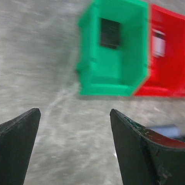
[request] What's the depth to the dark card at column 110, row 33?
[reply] about 33.9 cm
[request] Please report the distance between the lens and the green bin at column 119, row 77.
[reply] about 35.5 cm
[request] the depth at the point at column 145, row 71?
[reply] about 29.0 cm
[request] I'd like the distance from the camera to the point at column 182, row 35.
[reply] about 35.4 cm
